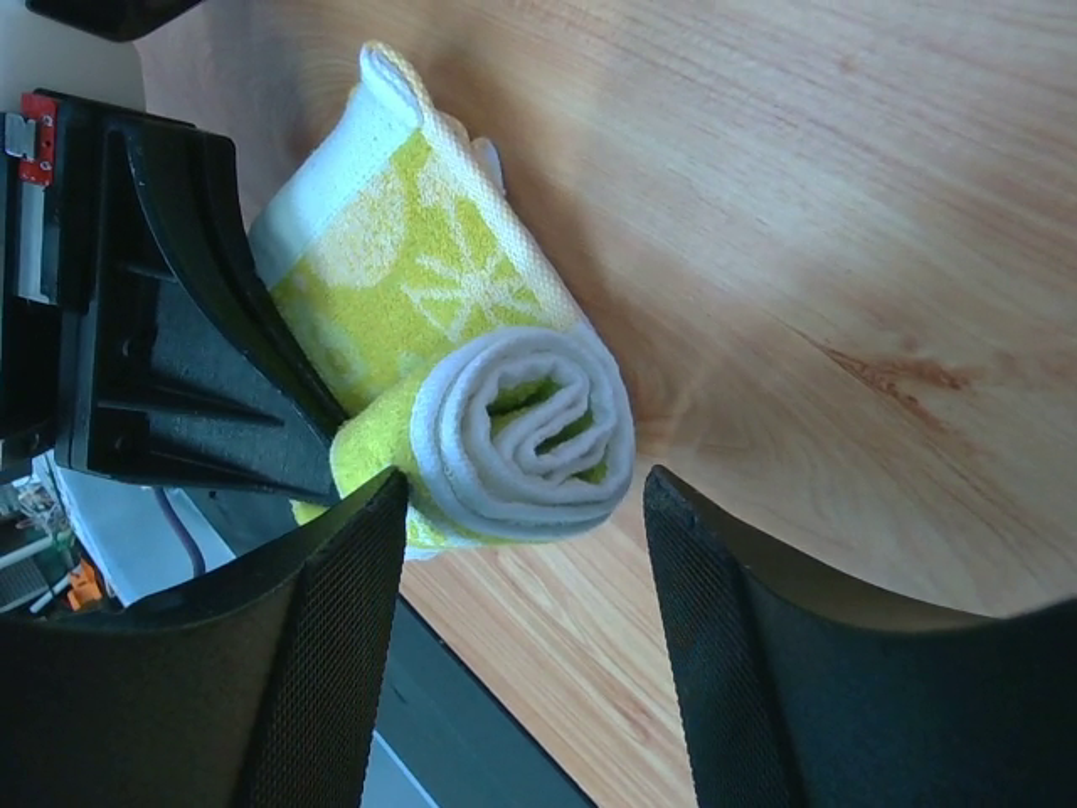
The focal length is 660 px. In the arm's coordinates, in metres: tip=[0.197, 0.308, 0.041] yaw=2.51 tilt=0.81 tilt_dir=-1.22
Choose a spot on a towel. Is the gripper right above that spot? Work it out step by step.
Towel: pixel (416, 293)
Spot straight below the gripper: (526, 490)
Error right in the image ≈ -0.051 m
Error up in the image ≈ 0.034 m
Image right, in the arm's axes = (cos(yaw), sin(yaw)) = (cos(2.51), sin(2.51)) = (-0.807, 0.590)
Image up, in the arm's axes = (-sin(yaw), cos(yaw)) = (-0.590, -0.807)
Move = error right * image right + error up * image up = -0.051 * (-0.807, 0.590) + 0.034 * (-0.590, -0.807) = (0.021, -0.058) m
Goal = tip + move = (0.197, 0.308) + (0.021, -0.058) = (0.218, 0.250) m
Length of the move = sqrt(0.021^2 + (-0.058)^2) = 0.062 m
Lined up (within 0.02 m)? 0.062 >= 0.02, so no
